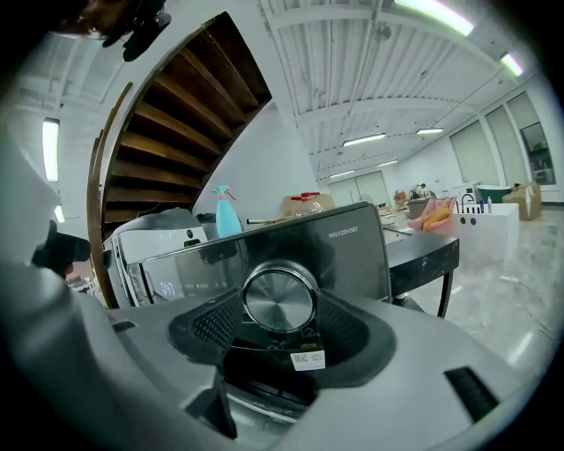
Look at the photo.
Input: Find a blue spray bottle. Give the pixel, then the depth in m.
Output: x=226, y=211, 0.43 metres
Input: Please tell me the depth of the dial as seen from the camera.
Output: Depth: 0.09 metres.
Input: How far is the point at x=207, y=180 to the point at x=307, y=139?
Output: ~2.66 metres
